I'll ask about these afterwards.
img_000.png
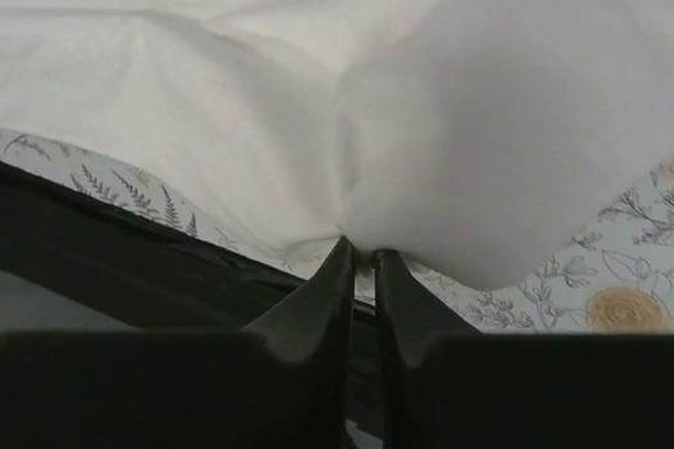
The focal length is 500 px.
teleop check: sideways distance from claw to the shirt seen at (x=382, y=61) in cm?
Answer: 0.6cm right
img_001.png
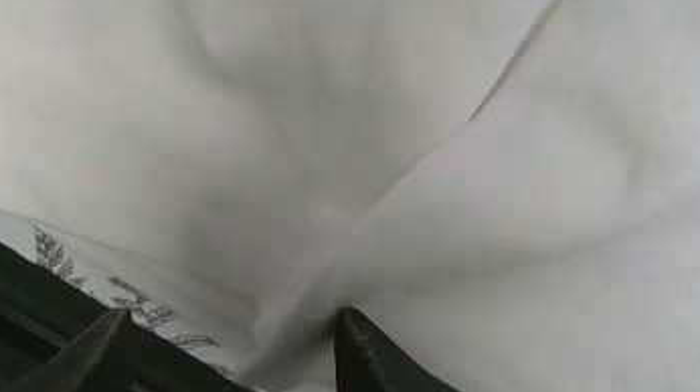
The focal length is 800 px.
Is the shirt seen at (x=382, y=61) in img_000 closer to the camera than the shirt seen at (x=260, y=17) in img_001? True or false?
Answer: false
